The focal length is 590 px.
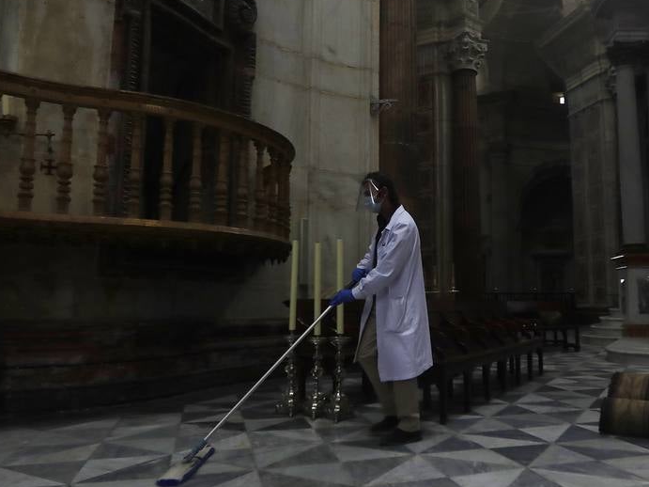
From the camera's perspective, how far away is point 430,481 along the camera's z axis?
2.89m

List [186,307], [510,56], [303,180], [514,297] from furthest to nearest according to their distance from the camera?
[510,56]
[514,297]
[303,180]
[186,307]

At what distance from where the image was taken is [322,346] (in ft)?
17.1

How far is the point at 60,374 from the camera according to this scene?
5.18 meters

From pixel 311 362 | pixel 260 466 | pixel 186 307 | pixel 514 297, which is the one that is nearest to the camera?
pixel 260 466

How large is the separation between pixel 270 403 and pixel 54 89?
122 inches

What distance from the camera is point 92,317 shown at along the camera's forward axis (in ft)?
18.2

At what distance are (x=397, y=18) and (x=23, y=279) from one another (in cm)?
626

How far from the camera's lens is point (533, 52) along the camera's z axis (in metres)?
22.6

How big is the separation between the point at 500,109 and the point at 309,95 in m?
16.5

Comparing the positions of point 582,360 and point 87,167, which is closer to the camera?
point 87,167

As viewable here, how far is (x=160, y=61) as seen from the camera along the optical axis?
754cm

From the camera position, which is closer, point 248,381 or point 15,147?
point 15,147

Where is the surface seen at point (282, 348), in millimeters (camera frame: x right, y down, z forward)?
(-469, 1274, 7247)

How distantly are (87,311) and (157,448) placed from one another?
2182 millimetres

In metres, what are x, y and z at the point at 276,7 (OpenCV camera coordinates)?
(-0.58, -3.09, 7.85)

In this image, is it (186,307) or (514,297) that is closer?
(186,307)

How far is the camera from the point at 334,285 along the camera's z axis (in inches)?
305

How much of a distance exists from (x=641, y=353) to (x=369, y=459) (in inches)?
246

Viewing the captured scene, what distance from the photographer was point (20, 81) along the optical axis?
4596 mm

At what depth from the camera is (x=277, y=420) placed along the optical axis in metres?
4.58

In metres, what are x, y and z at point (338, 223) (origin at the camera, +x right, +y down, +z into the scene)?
(0.23, -0.27, 7.98)

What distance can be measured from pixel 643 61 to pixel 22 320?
13496 mm
